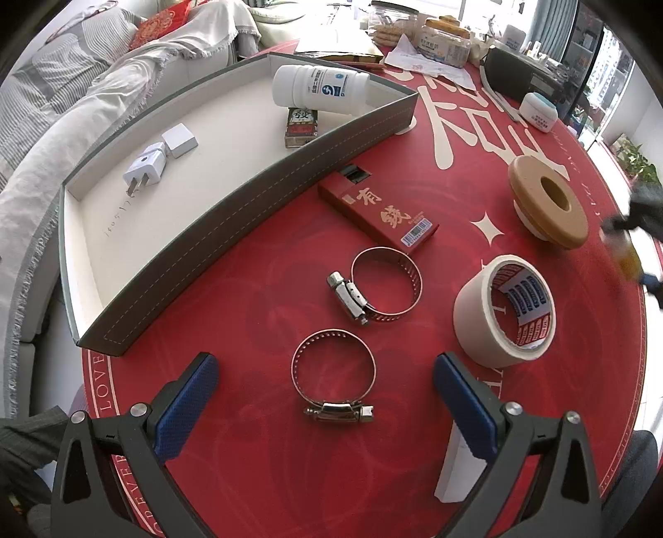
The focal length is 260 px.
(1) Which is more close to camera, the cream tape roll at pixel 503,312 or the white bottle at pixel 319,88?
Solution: the cream tape roll
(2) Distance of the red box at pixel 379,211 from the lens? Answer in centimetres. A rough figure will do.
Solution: 13 cm
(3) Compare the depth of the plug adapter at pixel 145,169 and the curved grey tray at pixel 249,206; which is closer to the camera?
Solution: the curved grey tray
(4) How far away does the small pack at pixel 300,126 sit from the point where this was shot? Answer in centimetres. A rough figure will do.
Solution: 16 cm
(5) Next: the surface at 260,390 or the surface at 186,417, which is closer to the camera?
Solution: the surface at 186,417
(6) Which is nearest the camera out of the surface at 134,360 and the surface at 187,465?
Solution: the surface at 187,465
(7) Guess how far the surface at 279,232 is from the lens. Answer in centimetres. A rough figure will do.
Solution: 14 cm
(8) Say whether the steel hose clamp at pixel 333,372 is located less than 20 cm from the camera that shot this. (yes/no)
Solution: yes
